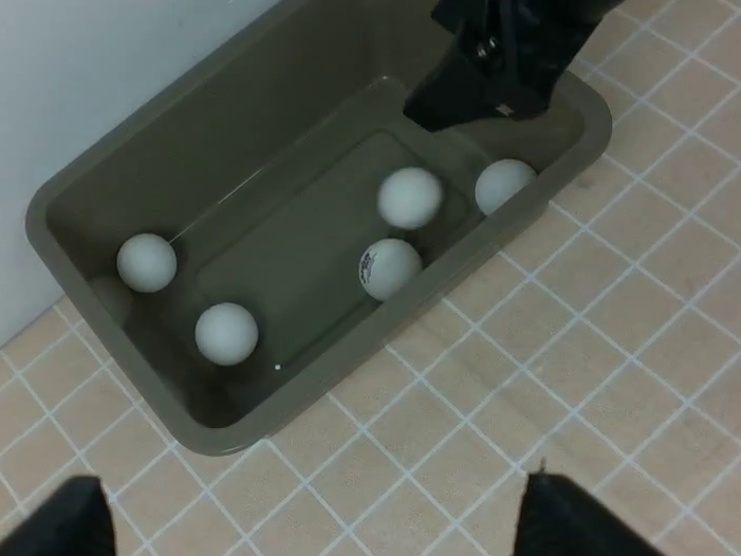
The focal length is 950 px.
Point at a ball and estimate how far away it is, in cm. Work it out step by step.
Location: (410, 188)
Edges: (395, 226), (423, 169)
Size in pixels = √((423 − 395)² + (226 − 169)²) = 64 px
Physical size ≈ 4.0 cm
Depth = focal length × physical size ÷ size in pixels = 950 × 4.0 ÷ 64 = 59.4 cm
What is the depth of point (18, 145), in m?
0.572
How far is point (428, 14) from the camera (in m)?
0.613
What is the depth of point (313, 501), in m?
0.567
